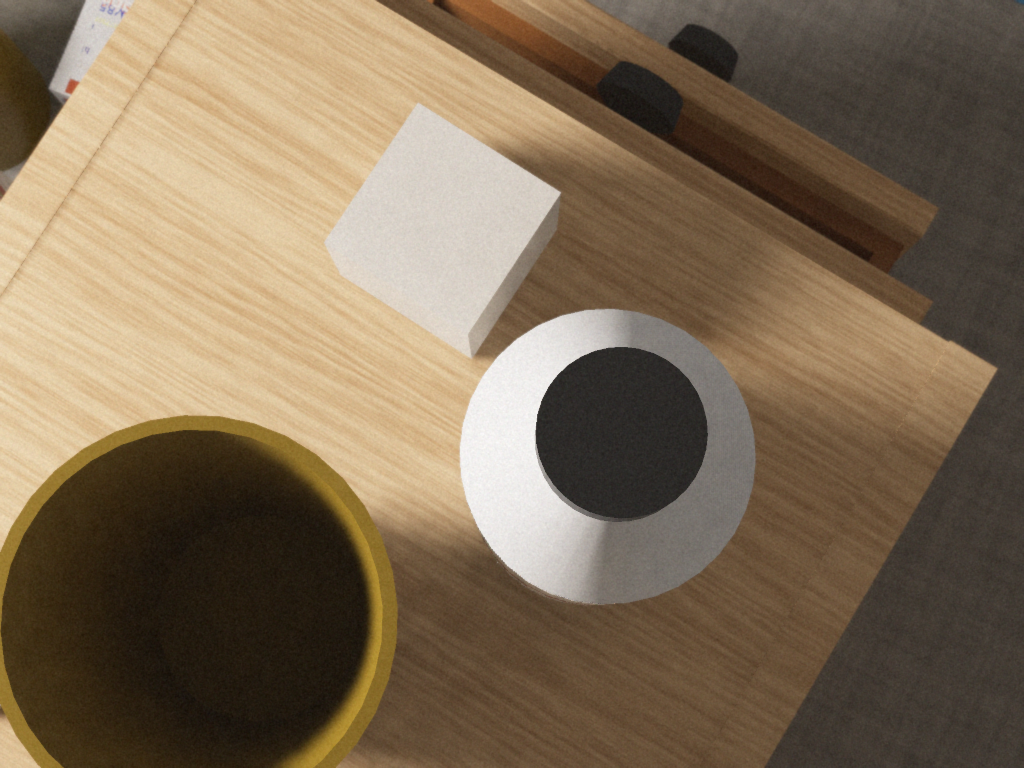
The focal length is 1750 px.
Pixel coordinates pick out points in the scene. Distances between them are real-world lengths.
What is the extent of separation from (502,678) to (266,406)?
0.304ft

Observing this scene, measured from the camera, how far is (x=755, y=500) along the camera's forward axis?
0.450 meters

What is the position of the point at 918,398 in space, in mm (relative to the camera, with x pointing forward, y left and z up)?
(453, -105, -4)

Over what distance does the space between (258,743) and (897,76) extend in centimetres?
57.4

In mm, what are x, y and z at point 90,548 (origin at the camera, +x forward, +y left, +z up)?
(386, 93, -36)

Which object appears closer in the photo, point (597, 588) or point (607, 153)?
point (597, 588)

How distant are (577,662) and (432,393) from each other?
7.8cm

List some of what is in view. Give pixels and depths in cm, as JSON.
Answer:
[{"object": "cup", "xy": [194, 604], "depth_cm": 44.3}]

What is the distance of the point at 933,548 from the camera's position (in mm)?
838

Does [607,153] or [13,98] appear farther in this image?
[13,98]

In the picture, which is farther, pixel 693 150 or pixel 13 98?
pixel 13 98

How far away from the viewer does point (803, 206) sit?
2.052 feet

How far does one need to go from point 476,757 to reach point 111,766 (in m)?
0.110

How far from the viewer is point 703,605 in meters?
0.446

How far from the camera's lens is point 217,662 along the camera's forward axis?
0.441 m

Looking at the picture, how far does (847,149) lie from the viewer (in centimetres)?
86.4

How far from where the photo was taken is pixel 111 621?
40.9cm

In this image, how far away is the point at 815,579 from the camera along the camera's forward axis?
44.7 centimetres
